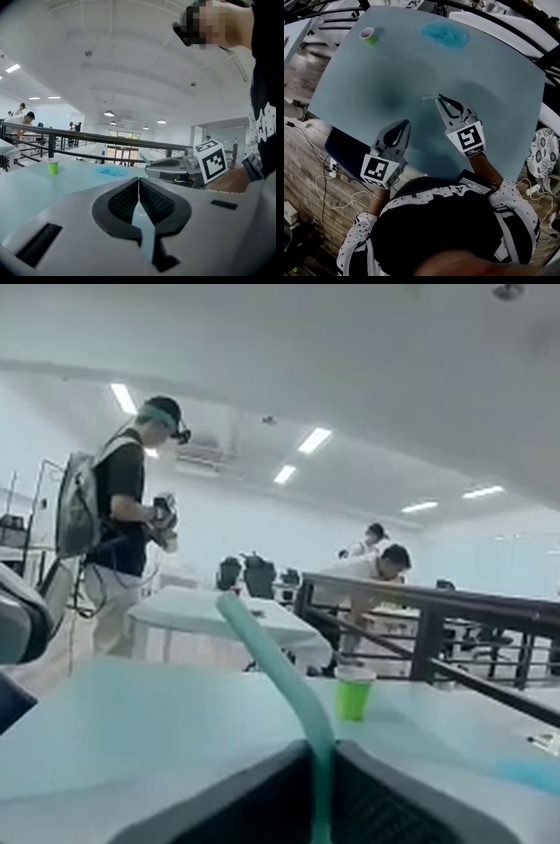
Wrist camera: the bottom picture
- How far does the camera sit from pixel <80, 742> in centimeters? Roughly is fine. Just the number.
= 42
- For this image, determine the depth of the green cup seen at <349, 696>. Answer in centimeters. Roughly is fine. Just the number.
= 58
- Find the distance between pixel <431, 656> and the camera. Answer in centimeters. Roughly is fine. Just the number.
= 106
- Work out how far pixel <517, 531> is from the camera's viewpoint. Answer in centimeters. Roughly is fine. Just the number.
= 493
